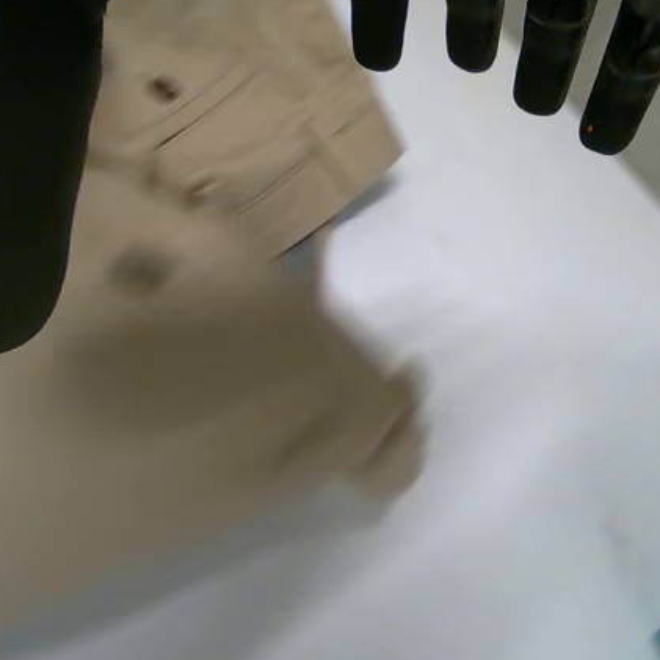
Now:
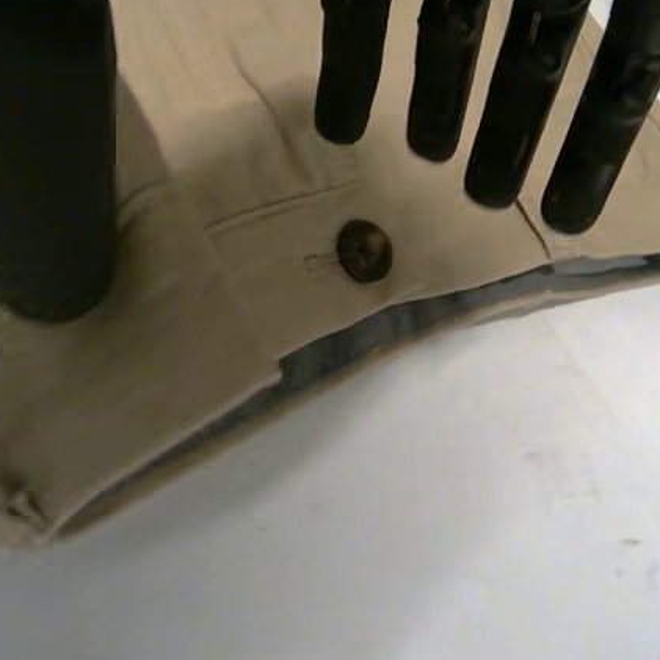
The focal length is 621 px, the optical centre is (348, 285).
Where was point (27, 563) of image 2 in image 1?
out of view
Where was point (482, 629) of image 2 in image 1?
out of view
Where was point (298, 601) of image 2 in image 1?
out of view
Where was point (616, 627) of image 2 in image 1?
out of view
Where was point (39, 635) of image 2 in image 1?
out of view
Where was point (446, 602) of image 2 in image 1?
out of view
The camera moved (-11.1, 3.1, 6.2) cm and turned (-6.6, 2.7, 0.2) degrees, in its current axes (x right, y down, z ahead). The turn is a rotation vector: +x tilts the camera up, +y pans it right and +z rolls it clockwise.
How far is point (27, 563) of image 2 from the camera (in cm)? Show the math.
Match in image 1: out of view, so can't triangulate
Estimated depth ≈ 12.3 cm
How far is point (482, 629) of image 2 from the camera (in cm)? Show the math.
Match in image 1: out of view, so can't triangulate
Estimated depth ≈ 16.1 cm
